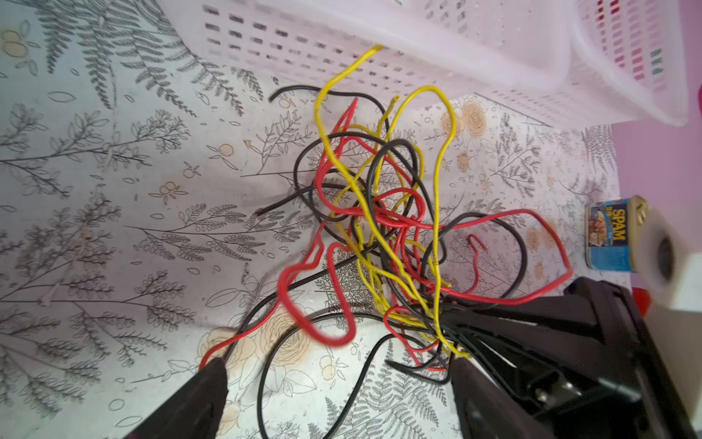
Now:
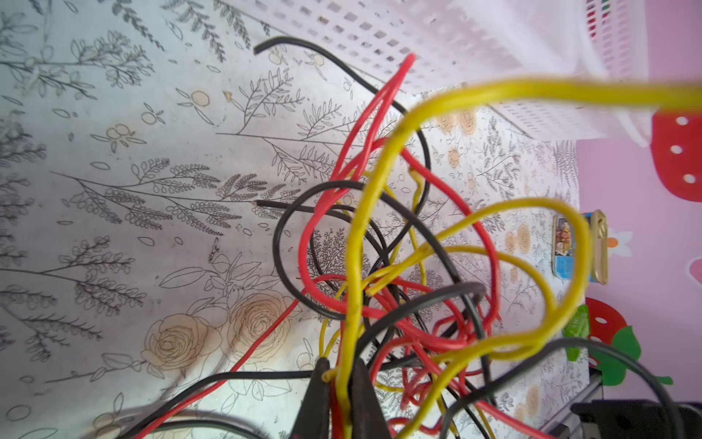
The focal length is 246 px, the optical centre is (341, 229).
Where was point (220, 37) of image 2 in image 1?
[238, 96]
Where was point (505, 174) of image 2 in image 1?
[522, 169]
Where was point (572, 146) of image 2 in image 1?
[605, 127]
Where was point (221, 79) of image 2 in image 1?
[241, 131]
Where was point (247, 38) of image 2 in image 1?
[260, 91]
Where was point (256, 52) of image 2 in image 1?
[268, 101]
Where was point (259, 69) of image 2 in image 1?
[271, 115]
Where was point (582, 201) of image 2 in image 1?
[622, 185]
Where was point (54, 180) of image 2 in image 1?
[127, 231]
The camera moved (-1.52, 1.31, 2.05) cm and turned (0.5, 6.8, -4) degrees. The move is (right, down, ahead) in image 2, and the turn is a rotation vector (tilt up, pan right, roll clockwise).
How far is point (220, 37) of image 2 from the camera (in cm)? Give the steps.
Match in image 1: (238, 96)
Lens distortion: small, but non-square pixels can throw off triangulation
Estimated depth ≈ 14.3 cm
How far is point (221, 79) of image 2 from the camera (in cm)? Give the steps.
Match in image 1: (241, 131)
Lens distortion: small, but non-square pixels can throw off triangulation
Estimated depth ≈ 14.3 cm
